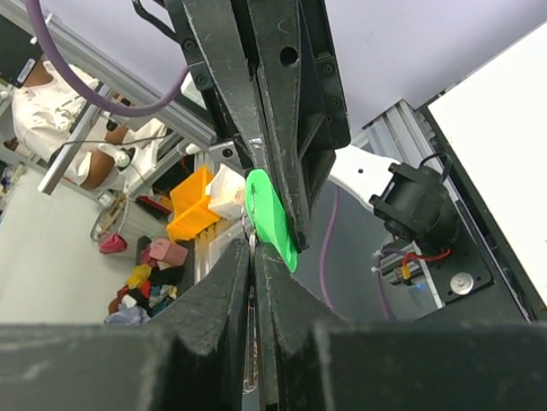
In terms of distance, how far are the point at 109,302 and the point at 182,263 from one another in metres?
0.458

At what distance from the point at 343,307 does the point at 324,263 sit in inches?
3.75

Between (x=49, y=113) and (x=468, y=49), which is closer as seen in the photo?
(x=468, y=49)

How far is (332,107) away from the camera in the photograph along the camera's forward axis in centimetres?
22.9

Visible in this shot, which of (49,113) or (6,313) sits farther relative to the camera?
(6,313)

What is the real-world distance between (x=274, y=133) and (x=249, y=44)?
0.140 ft

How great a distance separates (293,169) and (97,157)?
1.360 metres

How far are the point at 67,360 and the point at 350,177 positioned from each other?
21.45 inches

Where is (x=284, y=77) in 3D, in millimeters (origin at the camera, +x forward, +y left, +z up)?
(186, -5, 54)

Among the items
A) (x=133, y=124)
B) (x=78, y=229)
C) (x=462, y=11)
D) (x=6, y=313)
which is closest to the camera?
(x=462, y=11)

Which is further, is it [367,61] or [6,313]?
[6,313]

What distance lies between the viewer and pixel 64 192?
271.5 cm

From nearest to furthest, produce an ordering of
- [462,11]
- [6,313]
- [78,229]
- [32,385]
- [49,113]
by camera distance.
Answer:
1. [32,385]
2. [462,11]
3. [49,113]
4. [6,313]
5. [78,229]

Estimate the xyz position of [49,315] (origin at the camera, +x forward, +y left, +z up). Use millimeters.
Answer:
(2198, 1127, -553)

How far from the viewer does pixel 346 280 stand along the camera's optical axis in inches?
28.48

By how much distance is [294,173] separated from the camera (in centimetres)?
18.1

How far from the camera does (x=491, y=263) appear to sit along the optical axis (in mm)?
573

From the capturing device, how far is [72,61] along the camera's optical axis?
2.145 feet

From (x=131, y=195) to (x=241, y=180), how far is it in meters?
0.690

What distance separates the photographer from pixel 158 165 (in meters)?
1.419

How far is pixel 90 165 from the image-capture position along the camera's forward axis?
4.631 feet

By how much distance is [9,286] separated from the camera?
2129 mm

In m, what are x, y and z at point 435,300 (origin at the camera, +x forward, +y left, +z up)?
(0.602, -0.217, -0.127)
